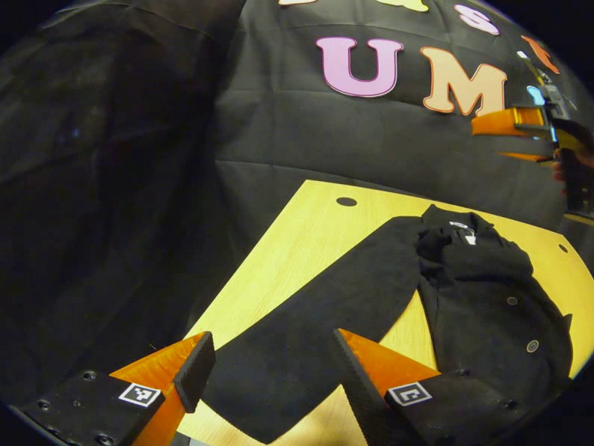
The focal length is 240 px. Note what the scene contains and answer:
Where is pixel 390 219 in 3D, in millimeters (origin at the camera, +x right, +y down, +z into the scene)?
(202, -10, 483)

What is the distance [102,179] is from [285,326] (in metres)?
0.45

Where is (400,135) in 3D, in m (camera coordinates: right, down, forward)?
(0.348, -0.330, 0.681)

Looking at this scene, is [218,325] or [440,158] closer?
[218,325]

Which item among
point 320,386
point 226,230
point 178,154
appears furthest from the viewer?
point 226,230

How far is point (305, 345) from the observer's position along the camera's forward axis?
0.22m

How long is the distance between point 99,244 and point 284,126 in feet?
2.28

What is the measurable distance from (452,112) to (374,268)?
0.68m

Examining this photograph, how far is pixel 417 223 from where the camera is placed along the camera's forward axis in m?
0.47

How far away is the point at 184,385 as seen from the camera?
0.07m

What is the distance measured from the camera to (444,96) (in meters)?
0.56

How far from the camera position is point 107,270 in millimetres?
380

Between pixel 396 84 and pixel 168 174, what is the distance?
780mm

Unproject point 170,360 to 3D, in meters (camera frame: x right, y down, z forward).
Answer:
(-0.060, 0.076, 0.084)

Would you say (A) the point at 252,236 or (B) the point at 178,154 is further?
(A) the point at 252,236

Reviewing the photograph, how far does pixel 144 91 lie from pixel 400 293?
0.66 meters

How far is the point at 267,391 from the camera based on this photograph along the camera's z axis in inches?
6.58

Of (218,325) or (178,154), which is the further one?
(178,154)

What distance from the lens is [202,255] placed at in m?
0.85

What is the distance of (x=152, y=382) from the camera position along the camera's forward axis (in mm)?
62

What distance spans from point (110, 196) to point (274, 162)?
1.888 feet

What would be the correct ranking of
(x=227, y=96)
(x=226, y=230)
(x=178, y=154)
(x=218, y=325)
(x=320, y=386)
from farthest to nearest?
(x=226, y=230)
(x=227, y=96)
(x=178, y=154)
(x=218, y=325)
(x=320, y=386)

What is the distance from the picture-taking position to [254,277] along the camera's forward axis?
320 millimetres
